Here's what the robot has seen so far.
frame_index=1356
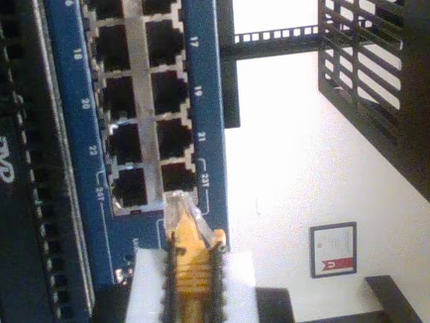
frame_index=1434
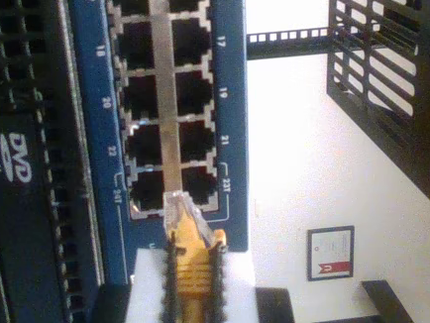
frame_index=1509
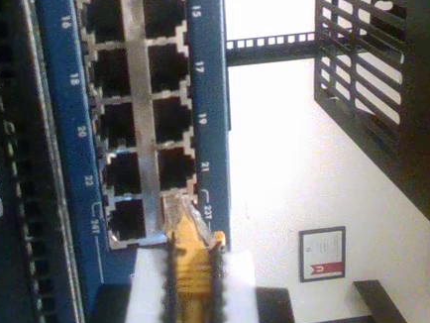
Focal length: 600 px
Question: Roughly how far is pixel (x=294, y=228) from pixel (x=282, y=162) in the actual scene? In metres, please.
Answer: 0.36 metres

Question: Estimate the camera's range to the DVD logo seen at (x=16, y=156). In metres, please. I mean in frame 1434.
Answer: 0.15 metres

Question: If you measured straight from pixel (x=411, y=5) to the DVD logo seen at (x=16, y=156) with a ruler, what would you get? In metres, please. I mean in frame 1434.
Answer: 0.33 metres

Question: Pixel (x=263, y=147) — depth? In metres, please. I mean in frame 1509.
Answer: 3.02 metres

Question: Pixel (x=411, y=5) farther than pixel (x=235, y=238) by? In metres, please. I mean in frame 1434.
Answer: 0.23 metres

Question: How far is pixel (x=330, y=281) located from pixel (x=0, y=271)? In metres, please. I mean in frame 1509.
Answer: 3.17 metres

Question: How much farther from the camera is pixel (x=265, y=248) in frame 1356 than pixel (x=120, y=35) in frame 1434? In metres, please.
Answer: 3.01 metres

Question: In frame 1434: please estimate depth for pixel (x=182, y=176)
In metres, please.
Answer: 0.17 metres

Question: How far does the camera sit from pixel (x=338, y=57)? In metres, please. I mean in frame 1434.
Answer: 0.57 metres

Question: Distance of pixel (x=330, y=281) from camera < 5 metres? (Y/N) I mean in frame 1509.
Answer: Y

